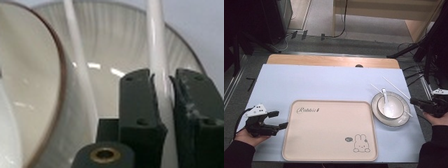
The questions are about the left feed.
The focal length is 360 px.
the spot at (2, 148) distance from viewpoint (inches): 7
measured depth of the spot at (183, 79) (inches): 4
dist the spot at (17, 157) to the spot at (183, 129) (inches): 4
the spot at (41, 63) z distance from camera (inches): 7
Euclidean the spot at (188, 167)–the spot at (2, 148) (inches): 5
the spot at (98, 101) distance from lens (inches): 8
more distant: the spot at (17, 157) or the spot at (183, 129): spot at (17, 157)
the spot at (188, 167) observed depth (inches): 3
